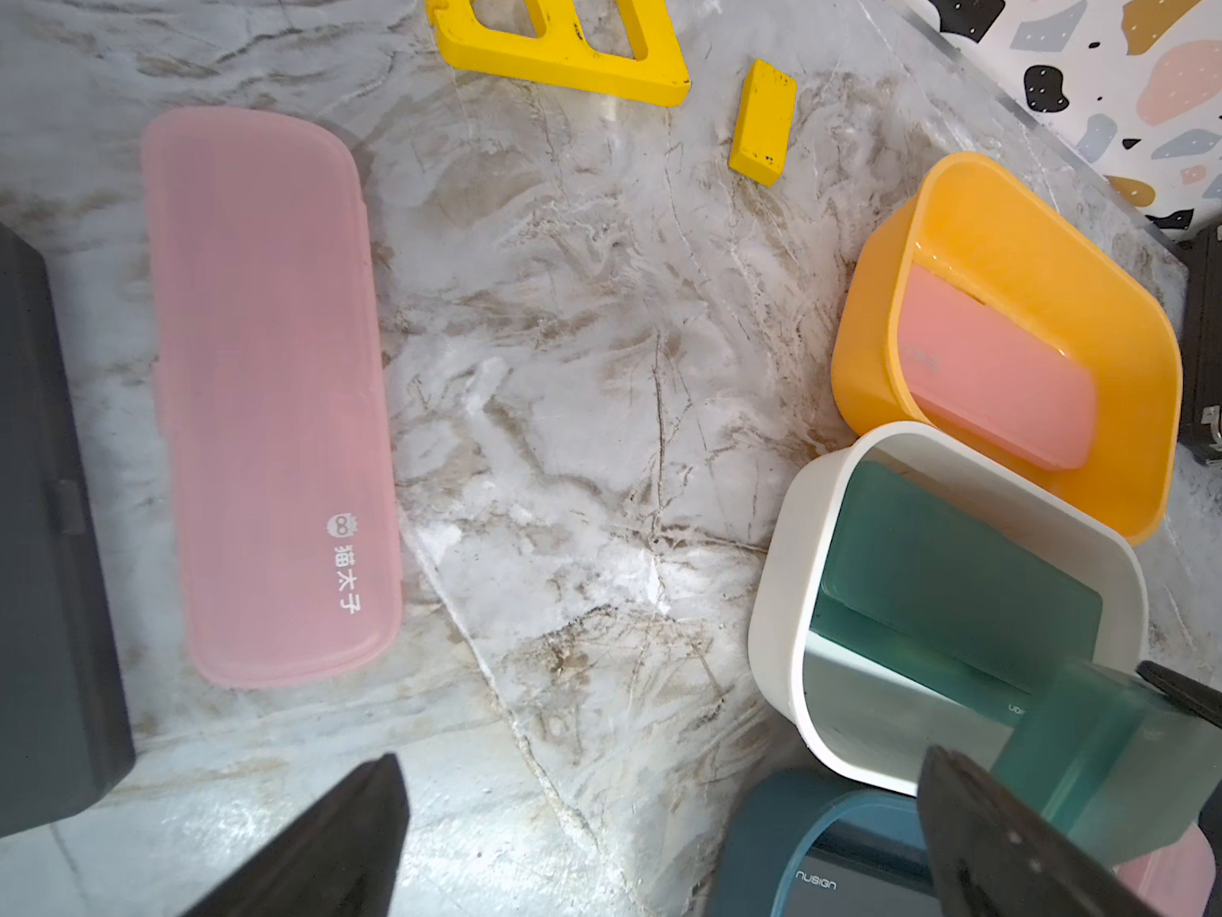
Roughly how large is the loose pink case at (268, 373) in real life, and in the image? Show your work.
Physical span ≈ 21.7 cm
Opposite edges: (244, 109), (298, 682)
Span in the image = √((298 - 244)² + (682 - 109)²) = 576 px
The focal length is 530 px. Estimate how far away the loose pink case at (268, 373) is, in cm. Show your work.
Depth = focal length × physical span / span in the image = 530 × 21.7 / 576 = 20.0 cm
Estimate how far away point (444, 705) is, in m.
0.244
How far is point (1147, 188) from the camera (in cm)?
48.7
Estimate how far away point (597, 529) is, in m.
0.274
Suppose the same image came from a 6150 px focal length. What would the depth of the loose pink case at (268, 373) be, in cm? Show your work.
Depth = focal length × physical span / span in the image = 6150 × 21.7 / 576 = 231.7 cm
